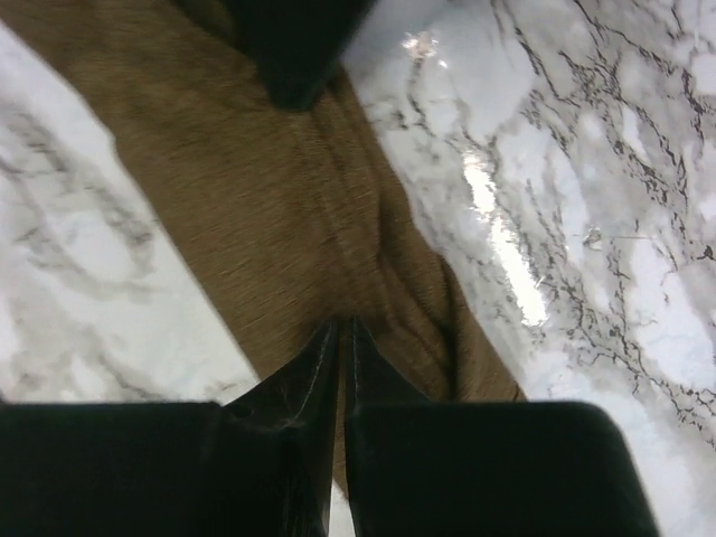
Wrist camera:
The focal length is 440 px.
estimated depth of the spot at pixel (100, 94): 16cm
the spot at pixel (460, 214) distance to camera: 17cm
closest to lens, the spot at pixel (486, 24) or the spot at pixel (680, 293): the spot at pixel (486, 24)
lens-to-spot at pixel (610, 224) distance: 16cm
